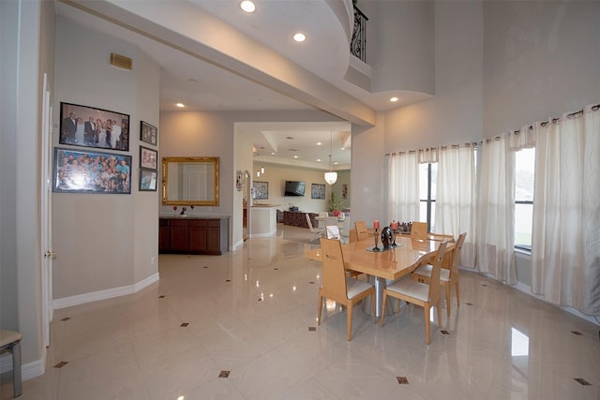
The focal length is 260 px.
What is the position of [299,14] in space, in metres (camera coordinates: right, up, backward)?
(-0.01, 2.02, -2.87)

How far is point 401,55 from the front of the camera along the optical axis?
15.9 feet

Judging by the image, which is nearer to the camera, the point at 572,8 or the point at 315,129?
the point at 572,8

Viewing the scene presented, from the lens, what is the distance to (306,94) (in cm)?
418

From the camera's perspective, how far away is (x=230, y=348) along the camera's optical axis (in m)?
2.40

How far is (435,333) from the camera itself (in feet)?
8.82

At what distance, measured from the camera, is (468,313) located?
10.3ft

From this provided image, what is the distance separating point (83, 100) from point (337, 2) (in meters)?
3.23

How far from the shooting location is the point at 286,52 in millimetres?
3662

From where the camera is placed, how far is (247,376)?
2037mm

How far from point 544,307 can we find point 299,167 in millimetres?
11474

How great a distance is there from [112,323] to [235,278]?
1.82 meters

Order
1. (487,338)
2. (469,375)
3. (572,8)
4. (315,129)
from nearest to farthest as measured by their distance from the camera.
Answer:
1. (469,375)
2. (487,338)
3. (572,8)
4. (315,129)

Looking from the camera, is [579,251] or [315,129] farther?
[315,129]

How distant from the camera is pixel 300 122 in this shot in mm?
6273

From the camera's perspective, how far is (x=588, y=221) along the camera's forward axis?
2855mm

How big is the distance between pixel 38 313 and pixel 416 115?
621 centimetres

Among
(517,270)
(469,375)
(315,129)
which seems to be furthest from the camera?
(315,129)

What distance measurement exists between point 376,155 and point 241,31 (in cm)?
399

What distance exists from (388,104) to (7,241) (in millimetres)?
5933

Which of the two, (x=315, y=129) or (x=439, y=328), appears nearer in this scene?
(x=439, y=328)

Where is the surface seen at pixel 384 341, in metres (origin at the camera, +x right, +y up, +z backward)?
(0.82, -1.37, -2.54)

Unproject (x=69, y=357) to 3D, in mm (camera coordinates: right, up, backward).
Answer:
(-1954, -1337, -2234)
